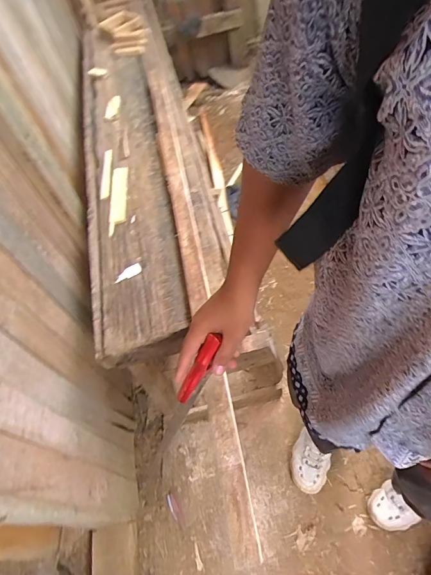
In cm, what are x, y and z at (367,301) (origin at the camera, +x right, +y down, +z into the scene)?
(11.3, 1.1, 27.3)

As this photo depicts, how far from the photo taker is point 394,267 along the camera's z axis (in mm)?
229

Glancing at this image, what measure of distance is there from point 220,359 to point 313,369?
0.159 m

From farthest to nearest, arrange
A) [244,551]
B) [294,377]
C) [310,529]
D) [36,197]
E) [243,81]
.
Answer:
[243,81] → [310,529] → [36,197] → [294,377] → [244,551]

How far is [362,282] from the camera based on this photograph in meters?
0.263

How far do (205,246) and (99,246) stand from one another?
26.9 cm

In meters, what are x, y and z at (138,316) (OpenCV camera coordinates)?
(-0.163, 0.061, 0.780)

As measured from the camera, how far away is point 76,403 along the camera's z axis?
0.929m

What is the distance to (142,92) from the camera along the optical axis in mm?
1464

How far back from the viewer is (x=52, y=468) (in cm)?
74.0

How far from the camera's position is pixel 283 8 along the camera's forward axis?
0.236 metres

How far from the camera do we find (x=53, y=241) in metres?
1.021

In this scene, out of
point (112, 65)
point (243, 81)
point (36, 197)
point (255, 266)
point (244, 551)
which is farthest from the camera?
point (243, 81)

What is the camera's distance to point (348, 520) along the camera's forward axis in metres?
1.068

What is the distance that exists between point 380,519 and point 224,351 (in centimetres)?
87.9

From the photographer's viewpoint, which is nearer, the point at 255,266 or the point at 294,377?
the point at 255,266

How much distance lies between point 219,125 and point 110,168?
1368 millimetres

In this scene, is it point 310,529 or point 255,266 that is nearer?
point 255,266

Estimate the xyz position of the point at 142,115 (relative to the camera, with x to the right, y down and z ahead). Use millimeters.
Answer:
(-258, -604, 1288)

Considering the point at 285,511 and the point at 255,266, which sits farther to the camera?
the point at 285,511

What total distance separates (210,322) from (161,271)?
38.3 cm

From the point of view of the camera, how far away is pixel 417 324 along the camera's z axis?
0.261 meters

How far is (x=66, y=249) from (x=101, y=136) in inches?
15.81
